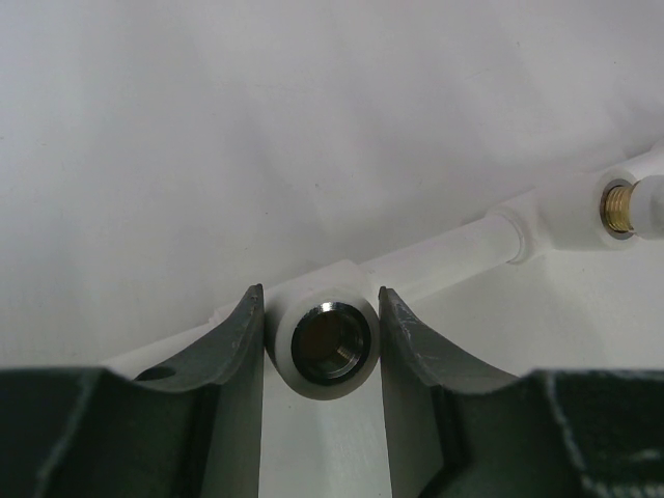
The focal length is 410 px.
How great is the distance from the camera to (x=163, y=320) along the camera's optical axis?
174 mm

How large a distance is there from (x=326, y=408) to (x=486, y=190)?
0.155m

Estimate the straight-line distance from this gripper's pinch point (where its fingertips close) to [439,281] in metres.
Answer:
0.062

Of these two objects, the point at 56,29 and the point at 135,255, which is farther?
the point at 56,29

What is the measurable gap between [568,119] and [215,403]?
308 mm

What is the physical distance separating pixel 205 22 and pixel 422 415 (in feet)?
0.850

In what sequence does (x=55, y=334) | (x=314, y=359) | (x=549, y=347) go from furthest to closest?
1. (x=549, y=347)
2. (x=55, y=334)
3. (x=314, y=359)

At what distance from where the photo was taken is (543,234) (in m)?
0.199

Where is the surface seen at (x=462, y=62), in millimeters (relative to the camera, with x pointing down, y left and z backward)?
(-131, -88, -279)

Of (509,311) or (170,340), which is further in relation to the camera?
(509,311)

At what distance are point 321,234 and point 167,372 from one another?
0.135 metres

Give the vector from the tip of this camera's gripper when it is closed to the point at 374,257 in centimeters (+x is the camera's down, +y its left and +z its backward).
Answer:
(-1.5, -2.1, -5.7)

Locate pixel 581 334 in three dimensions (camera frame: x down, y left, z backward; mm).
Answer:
(45, -133, -217)

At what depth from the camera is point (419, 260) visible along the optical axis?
0.188m

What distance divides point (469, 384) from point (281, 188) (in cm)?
16.1

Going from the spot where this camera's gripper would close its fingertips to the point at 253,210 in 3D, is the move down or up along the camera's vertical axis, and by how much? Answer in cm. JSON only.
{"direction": "up", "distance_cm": 3.9}

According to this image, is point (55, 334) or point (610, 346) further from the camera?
point (610, 346)

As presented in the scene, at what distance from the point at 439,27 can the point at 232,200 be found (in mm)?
204

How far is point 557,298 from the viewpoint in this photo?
222mm

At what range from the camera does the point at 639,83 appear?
12.44 inches

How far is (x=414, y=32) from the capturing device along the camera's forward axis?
0.280 metres

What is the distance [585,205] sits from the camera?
17.9 cm

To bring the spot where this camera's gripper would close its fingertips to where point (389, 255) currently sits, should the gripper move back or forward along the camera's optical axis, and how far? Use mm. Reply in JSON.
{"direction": "forward", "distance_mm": 50}

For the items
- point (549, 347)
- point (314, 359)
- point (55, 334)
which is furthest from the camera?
point (549, 347)

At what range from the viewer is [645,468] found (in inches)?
1.16

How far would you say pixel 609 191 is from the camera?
179 mm

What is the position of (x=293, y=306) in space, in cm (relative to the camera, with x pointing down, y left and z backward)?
(1.7, 1.3, -12.3)
